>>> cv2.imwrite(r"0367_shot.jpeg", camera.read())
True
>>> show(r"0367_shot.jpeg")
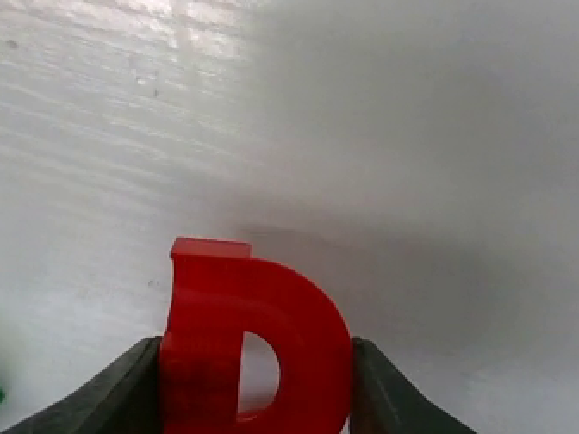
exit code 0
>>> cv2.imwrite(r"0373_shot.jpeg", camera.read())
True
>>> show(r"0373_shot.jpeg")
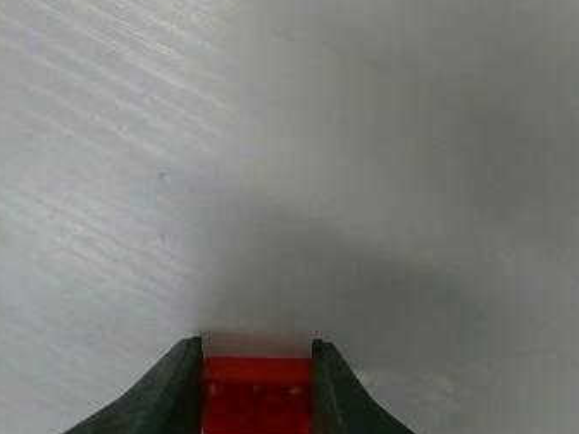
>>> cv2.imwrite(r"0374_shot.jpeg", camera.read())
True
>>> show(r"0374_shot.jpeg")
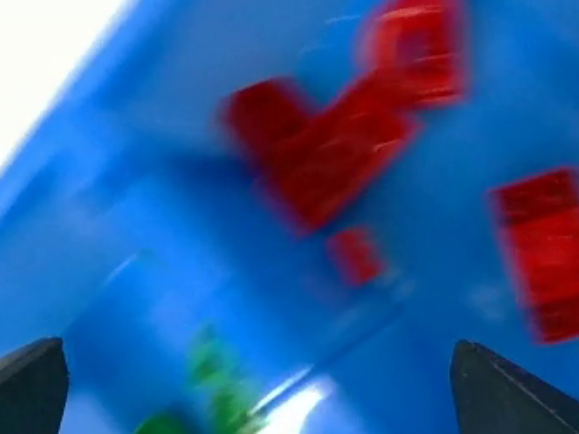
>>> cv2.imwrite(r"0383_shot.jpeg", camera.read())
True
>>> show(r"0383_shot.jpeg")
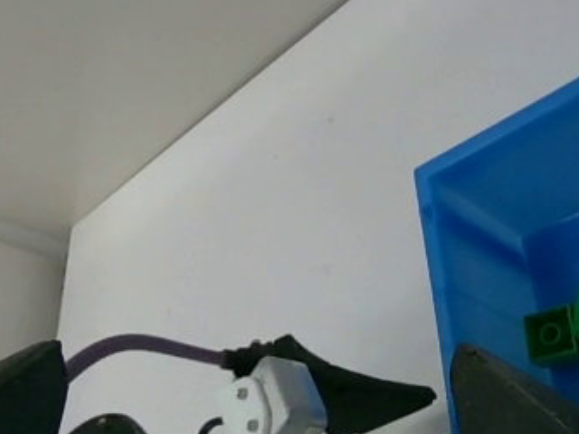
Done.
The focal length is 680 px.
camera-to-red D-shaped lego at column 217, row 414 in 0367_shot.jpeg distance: 0.137 metres
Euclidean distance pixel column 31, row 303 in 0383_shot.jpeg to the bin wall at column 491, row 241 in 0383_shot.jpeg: 0.851 metres
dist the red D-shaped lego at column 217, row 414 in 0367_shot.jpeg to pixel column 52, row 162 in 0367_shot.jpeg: 0.073 metres
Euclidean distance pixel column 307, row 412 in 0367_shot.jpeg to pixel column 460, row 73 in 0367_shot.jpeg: 0.083 metres
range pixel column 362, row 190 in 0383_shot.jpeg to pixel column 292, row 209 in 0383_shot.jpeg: 0.095 metres
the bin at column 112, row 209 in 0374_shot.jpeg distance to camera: 0.221 metres
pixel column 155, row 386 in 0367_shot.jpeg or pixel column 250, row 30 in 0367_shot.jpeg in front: pixel column 155, row 386 in 0367_shot.jpeg
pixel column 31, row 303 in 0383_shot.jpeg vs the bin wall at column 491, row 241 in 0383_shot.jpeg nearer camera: the bin wall at column 491, row 241 in 0383_shot.jpeg
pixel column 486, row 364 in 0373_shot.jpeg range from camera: 0.148 metres
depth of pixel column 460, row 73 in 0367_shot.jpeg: 0.157 metres
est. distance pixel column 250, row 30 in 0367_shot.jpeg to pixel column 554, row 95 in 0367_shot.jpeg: 0.071 metres
